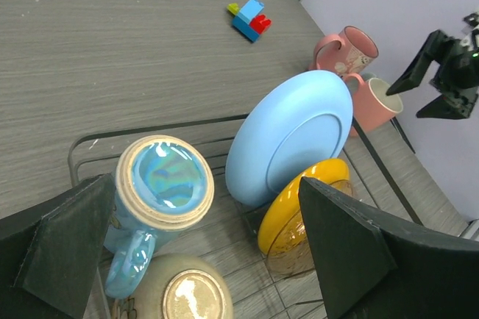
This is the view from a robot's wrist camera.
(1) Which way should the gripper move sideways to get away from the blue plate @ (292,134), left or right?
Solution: left
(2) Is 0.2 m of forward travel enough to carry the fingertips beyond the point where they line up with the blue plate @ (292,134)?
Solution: yes
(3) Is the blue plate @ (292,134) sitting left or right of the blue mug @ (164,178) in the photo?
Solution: right
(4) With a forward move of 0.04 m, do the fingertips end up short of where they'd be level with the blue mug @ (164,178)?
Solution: yes
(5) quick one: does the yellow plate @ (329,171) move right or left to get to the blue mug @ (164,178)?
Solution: left
